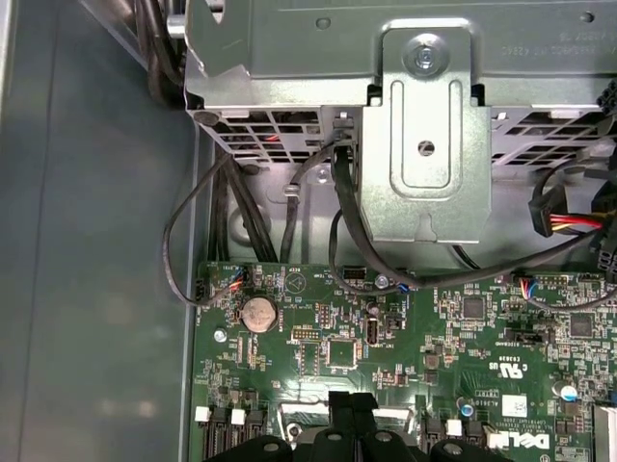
Not the pixel distance, the real one: how far is point (493,206) from point (505,262)?
[A] 2.2 cm
[B] 1.3 cm
[C] 3.5 cm
C
Tell me if point (197,412) is nearer to the camera than 9.2 cm.
[A] No
[B] Yes
A
Estimate the camera's range to point (434,122).
[A] 14.4 cm
[B] 28.0 cm
[C] 54.2 cm
A
How far off is point (535,122) from point (12,248)?
[A] 34.8 cm
[B] 19.6 cm
B
Who's closer to the camera, point (368,403) or point (505,262)?
[A] point (505,262)
[B] point (368,403)
B
What's the distance from my viewpoint to point (535,122)?
[A] 2.8 cm
[B] 8.9 cm
[C] 16.0 cm
[D] 5.0 cm
C
Let me check the distance from point (368,403) to point (434,122).
[A] 4.8 cm
[B] 10.5 cm
[C] 22.9 cm
[D] 50.0 cm
B
